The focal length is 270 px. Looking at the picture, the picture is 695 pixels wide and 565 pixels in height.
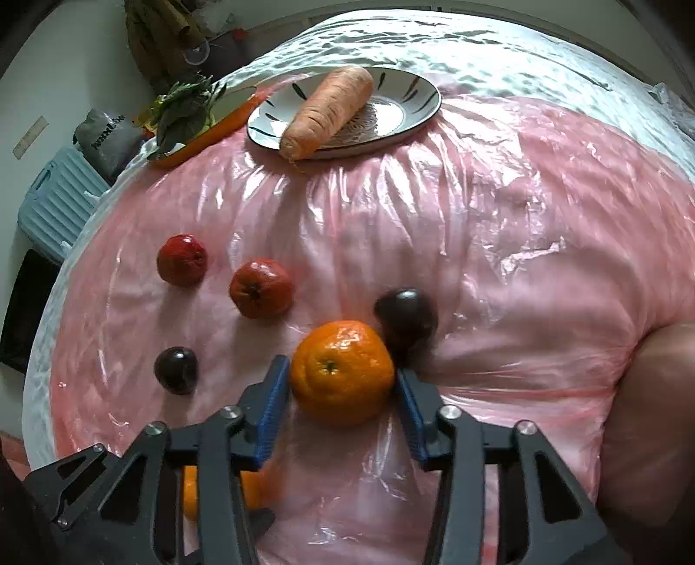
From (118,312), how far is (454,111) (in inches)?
13.09

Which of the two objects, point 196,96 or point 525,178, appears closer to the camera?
point 525,178

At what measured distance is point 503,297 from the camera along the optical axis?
4.29 inches

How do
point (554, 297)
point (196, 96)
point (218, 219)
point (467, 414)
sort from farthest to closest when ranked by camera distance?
point (196, 96) → point (218, 219) → point (554, 297) → point (467, 414)

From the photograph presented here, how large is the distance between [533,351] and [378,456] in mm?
83

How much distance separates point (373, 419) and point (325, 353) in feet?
0.126

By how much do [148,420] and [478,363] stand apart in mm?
194

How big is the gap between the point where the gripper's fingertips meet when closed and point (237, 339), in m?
0.059

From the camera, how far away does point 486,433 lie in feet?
0.223

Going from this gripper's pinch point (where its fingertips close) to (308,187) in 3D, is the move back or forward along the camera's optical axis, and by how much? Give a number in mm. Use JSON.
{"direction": "forward", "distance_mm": 43}

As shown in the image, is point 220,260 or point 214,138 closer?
point 220,260

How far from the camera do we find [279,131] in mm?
231

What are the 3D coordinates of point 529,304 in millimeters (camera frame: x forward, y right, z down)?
(104, 90, 6)

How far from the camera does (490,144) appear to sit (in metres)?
0.150

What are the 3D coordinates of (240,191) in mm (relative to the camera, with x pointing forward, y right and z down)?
(185, -76, -76)

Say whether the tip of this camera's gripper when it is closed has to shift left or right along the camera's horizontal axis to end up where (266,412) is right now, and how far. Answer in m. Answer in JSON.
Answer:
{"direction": "left", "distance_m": 0.026}

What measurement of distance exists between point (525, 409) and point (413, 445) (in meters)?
0.059

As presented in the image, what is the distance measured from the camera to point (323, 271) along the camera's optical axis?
0.460 ft

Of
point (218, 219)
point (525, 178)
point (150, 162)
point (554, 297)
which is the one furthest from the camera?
point (150, 162)

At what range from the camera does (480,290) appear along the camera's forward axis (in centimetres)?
11.3

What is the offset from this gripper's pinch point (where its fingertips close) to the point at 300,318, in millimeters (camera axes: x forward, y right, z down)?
(5, -21, -23)

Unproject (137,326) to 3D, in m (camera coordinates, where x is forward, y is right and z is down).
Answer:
(0.156, -0.150, 0.026)

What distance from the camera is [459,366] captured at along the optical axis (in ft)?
0.339

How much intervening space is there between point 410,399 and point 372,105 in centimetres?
27.2

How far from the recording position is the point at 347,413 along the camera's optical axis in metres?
0.094

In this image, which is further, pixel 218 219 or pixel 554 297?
pixel 218 219

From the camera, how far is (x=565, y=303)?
3.88 inches
